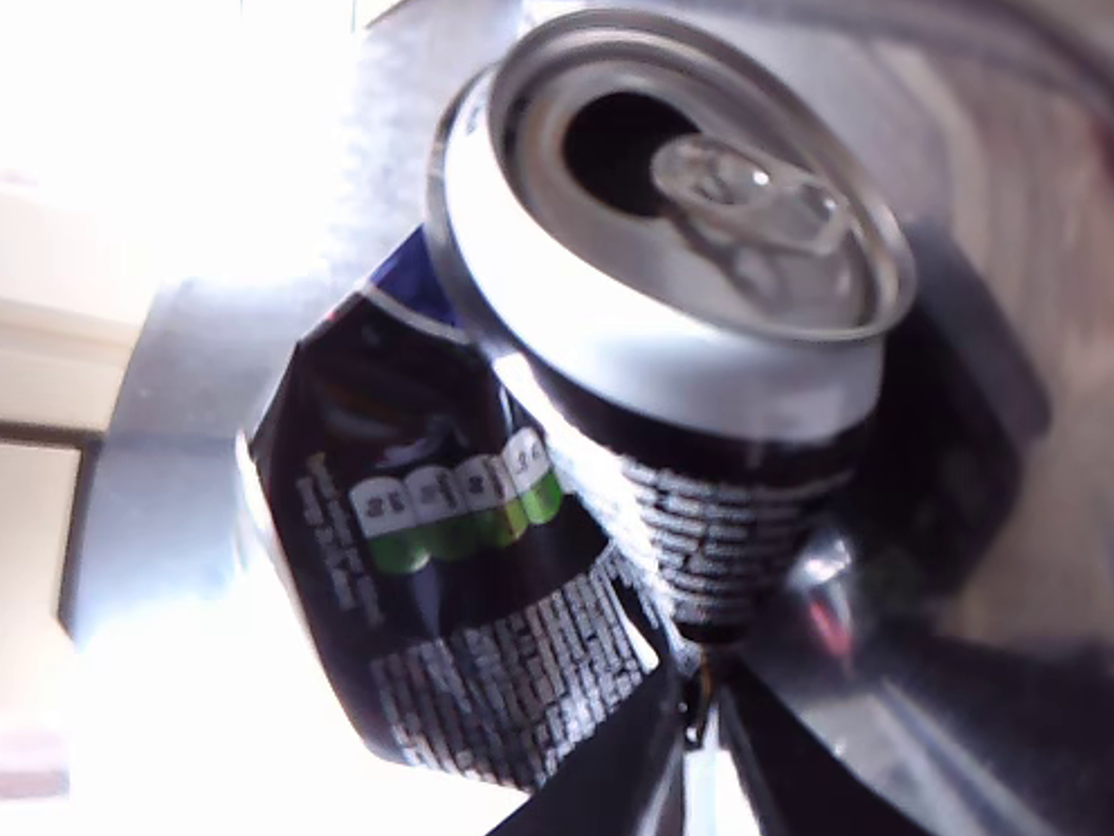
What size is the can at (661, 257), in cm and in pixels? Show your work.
Real span ≈ 6.0 cm
Edges: (506, 57), (839, 487)
Span in the image = sqrt((839 - 506)^2 + (487 - 57)^2) = 544 px
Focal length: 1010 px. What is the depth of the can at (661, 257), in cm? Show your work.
Distance from the camera = focal length * real span / span in the image = 1010 * 6.0 / 544 = 11.1 cm
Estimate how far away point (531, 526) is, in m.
0.13
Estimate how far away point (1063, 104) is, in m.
0.15
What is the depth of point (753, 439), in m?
0.10
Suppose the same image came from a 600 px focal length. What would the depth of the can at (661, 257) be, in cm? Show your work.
Distance from the camera = focal length * real span / span in the image = 600 * 6.0 / 544 = 6.6 cm
